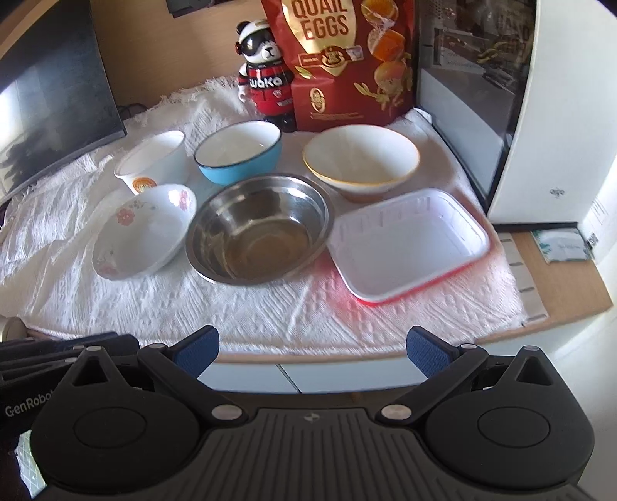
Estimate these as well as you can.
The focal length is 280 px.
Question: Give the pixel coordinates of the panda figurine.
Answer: x=266, y=89

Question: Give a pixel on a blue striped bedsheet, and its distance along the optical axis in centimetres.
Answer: This image doesn't seem to have a blue striped bedsheet in it.

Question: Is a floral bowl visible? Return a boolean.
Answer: True

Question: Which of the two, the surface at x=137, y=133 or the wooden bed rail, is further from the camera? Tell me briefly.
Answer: I can't spot any wooden bed rail.

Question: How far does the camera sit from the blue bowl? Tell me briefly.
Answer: The depth is 45.3 cm.

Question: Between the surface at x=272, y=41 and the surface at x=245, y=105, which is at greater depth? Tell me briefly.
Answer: The surface at x=245, y=105 is more distant.

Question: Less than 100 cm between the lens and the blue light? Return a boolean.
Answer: This photo doesn't show any blue light.

